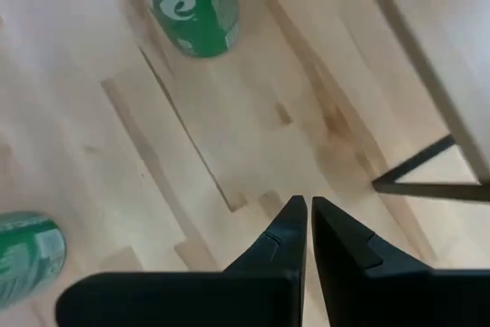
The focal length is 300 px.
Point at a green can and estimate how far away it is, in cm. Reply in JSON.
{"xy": [31, 241], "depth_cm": 20.6}
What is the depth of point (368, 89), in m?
0.274
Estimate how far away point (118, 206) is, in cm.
24.8
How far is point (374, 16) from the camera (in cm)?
27.7
